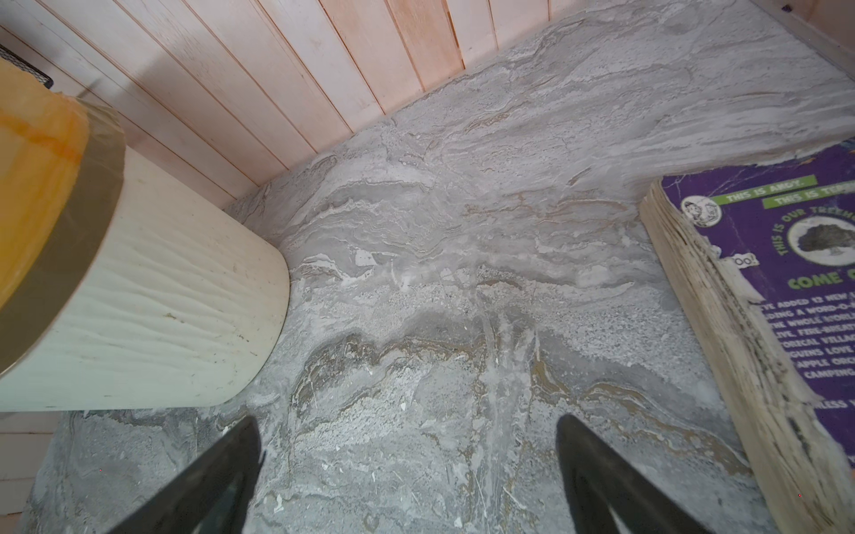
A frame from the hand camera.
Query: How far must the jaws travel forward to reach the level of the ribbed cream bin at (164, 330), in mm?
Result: roughly 153 mm
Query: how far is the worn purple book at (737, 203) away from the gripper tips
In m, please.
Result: roughly 0.251 m
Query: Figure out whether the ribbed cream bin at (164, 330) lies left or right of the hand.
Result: left
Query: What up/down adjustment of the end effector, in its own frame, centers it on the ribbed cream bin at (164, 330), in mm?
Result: down 83 mm
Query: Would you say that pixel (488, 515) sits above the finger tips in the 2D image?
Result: no
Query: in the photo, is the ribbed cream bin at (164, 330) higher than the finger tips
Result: yes
